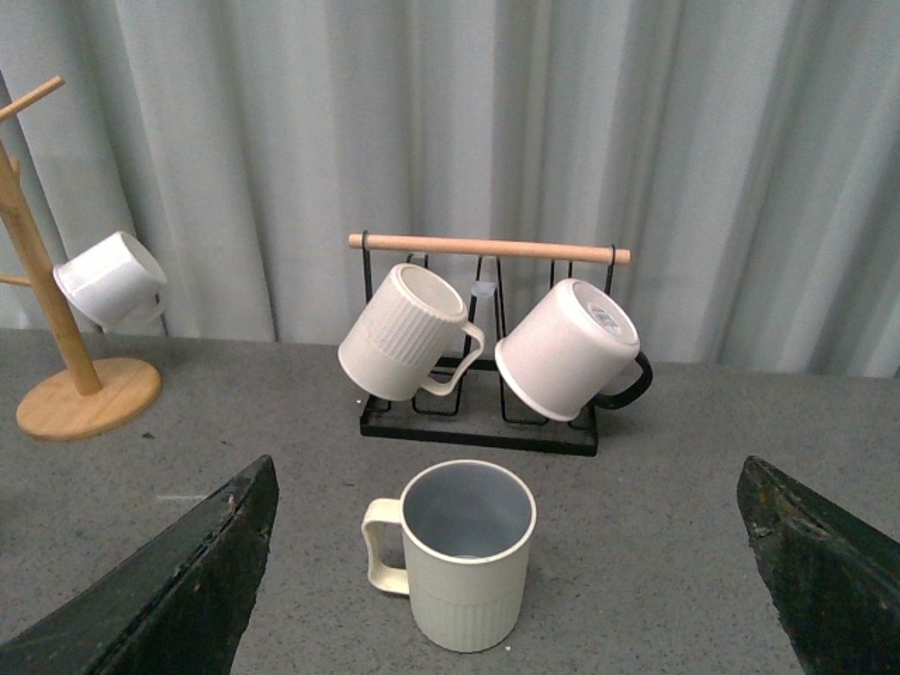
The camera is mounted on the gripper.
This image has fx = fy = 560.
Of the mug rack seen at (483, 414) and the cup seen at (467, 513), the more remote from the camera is the mug rack.
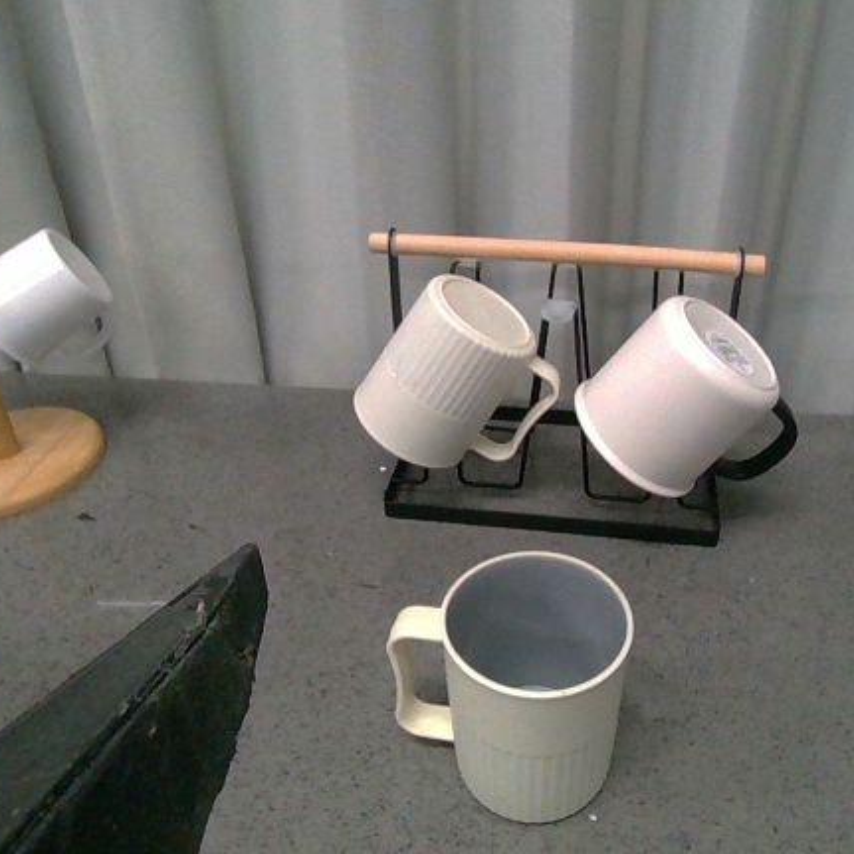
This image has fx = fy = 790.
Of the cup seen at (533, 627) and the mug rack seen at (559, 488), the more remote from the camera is the mug rack.
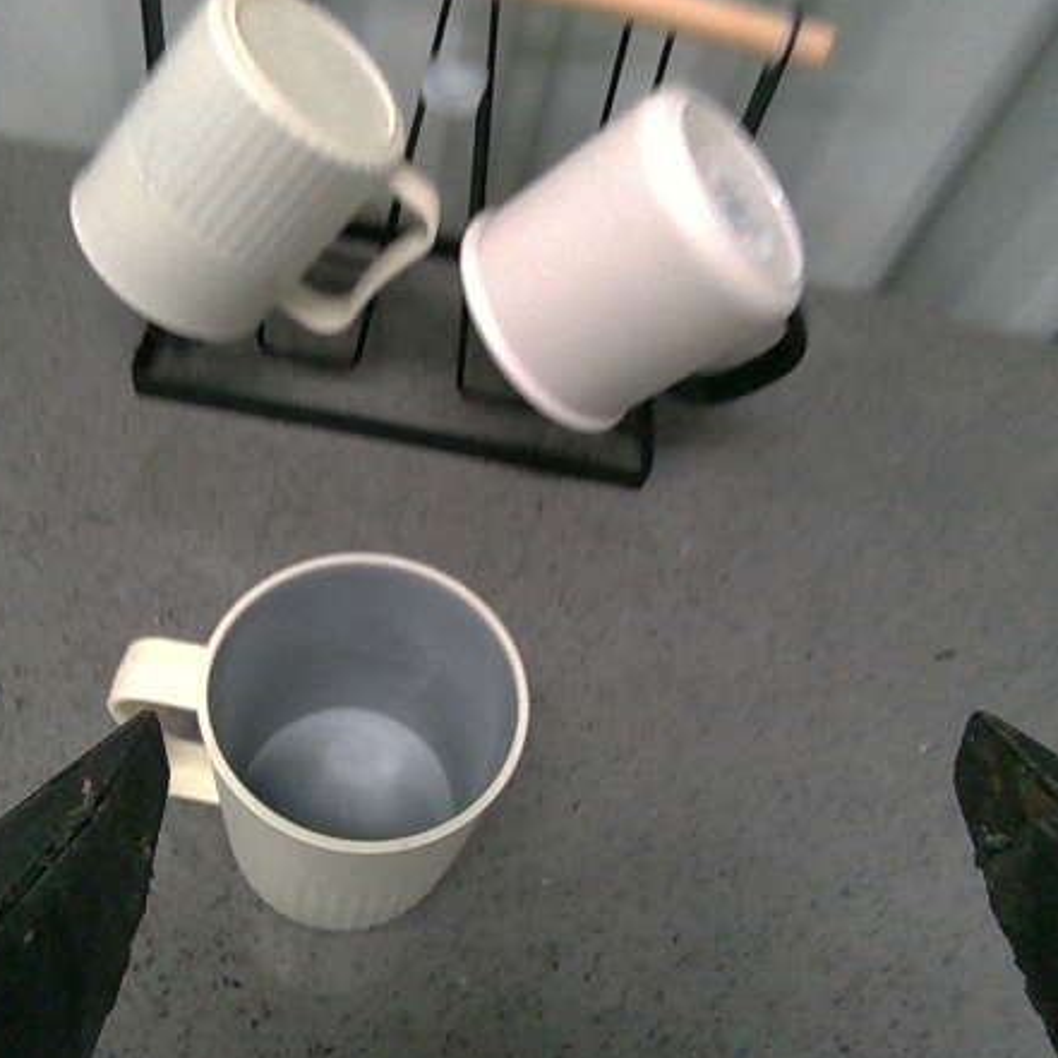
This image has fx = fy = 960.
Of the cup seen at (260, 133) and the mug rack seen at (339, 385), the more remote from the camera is the mug rack.
